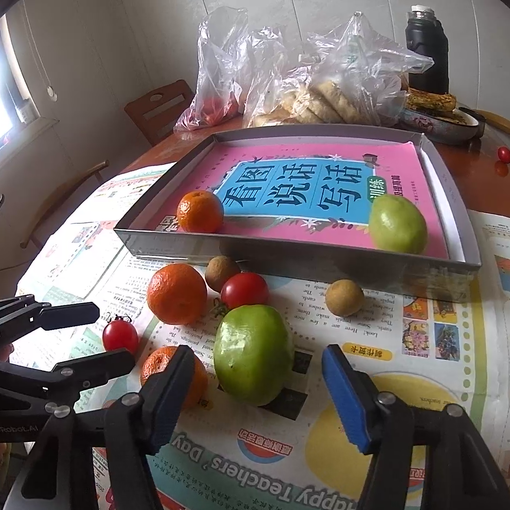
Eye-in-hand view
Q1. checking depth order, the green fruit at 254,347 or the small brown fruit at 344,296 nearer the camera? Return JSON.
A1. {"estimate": "green fruit"}

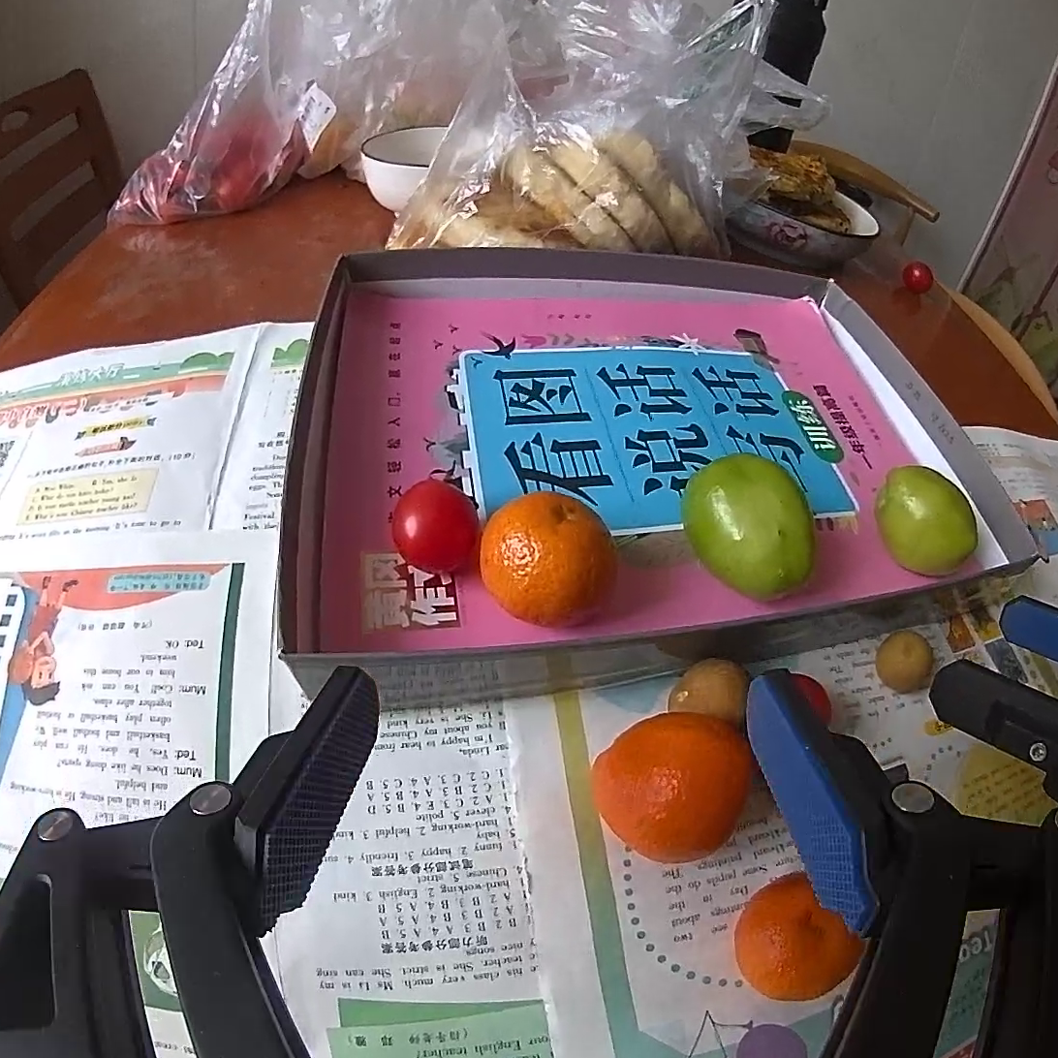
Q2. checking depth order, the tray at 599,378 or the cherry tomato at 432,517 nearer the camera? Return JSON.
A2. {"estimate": "cherry tomato"}

